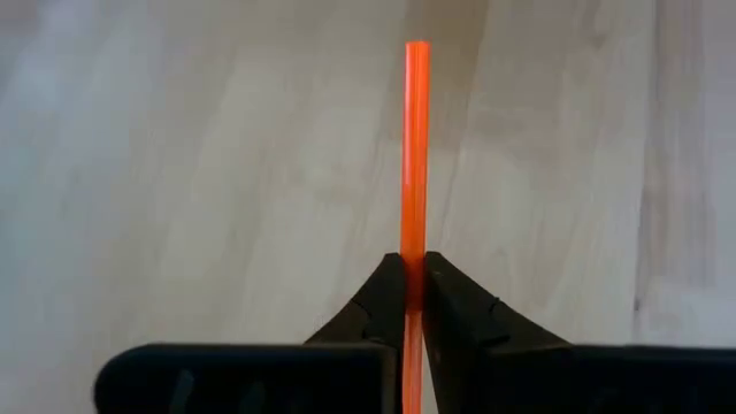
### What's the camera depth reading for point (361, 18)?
I'd say 22.6 centimeters.

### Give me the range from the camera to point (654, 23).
Approximately 21.5 centimeters.

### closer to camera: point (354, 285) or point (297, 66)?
Point (354, 285).

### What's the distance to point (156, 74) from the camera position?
It's 22.3 centimeters away.

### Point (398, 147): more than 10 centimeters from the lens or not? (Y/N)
Y.

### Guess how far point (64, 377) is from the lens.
Maybe 17.9 centimeters.

